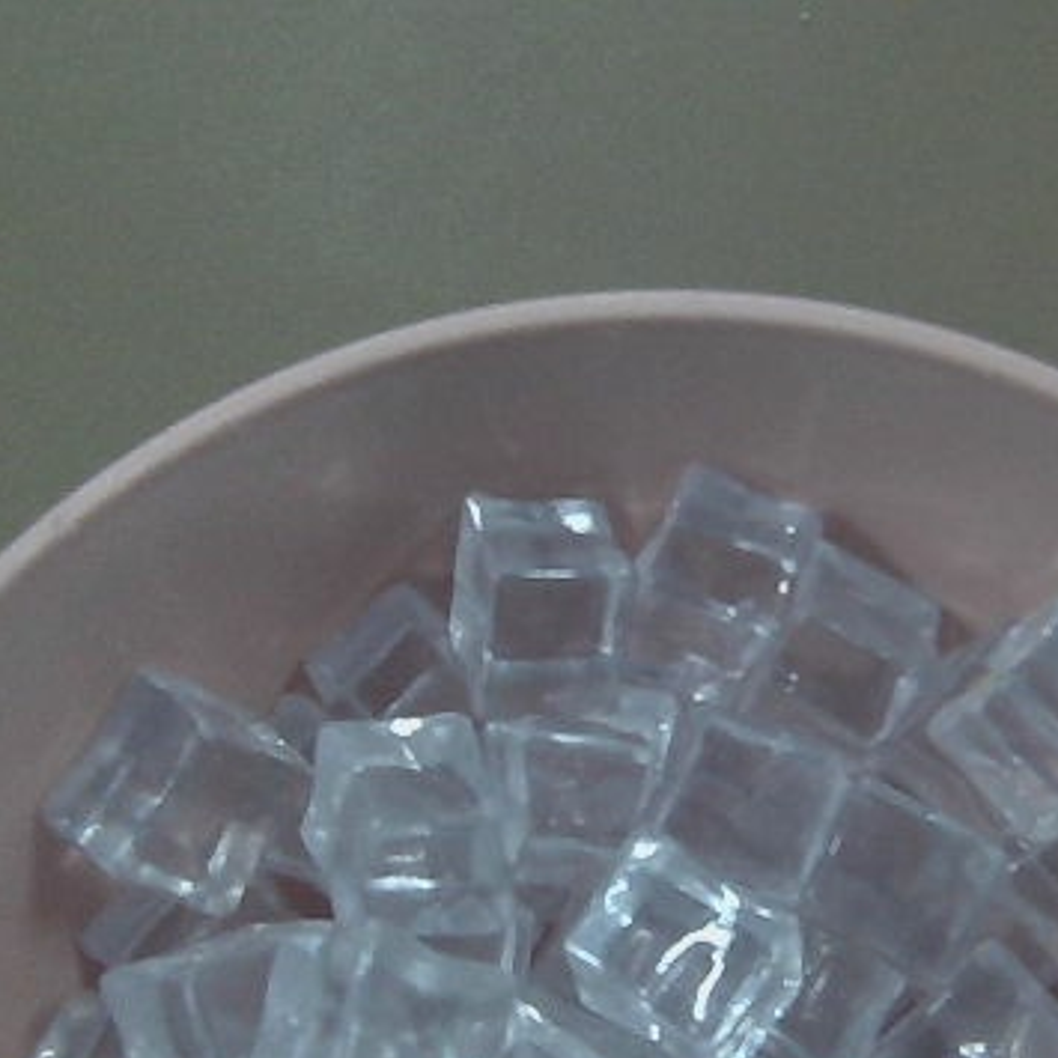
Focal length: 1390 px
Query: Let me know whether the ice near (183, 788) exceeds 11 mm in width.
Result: yes
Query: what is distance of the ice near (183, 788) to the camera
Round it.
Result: 7 in
